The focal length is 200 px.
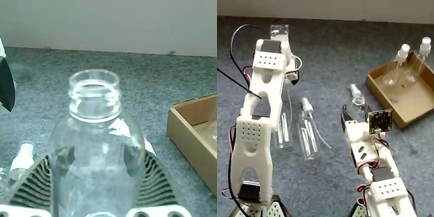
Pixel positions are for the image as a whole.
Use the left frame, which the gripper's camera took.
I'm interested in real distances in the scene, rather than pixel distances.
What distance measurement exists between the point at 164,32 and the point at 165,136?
0.233 metres

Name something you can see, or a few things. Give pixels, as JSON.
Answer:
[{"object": "open bottle", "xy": [94, 135]}]

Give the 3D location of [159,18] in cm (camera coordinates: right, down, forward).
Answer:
(9.5, -16.6, 38.1)

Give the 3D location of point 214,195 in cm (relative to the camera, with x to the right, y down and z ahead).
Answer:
(9.8, 8.1, 19.2)

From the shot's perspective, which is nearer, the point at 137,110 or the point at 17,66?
the point at 137,110

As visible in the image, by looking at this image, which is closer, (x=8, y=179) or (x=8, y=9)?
(x=8, y=179)

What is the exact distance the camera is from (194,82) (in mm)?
335

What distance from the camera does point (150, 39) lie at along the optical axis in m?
0.408

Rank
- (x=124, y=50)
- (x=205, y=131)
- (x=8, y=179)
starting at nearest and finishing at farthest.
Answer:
1. (x=8, y=179)
2. (x=205, y=131)
3. (x=124, y=50)

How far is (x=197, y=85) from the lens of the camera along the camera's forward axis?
1.081ft

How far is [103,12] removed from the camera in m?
0.397

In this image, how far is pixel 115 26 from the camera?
0.407m

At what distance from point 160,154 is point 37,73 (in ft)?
0.896

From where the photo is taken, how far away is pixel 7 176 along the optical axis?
0.195m

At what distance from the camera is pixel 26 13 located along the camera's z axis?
43.4 centimetres

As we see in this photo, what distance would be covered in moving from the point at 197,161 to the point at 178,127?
3.8cm

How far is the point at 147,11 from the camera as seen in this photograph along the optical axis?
37.8 cm

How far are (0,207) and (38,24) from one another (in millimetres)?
448
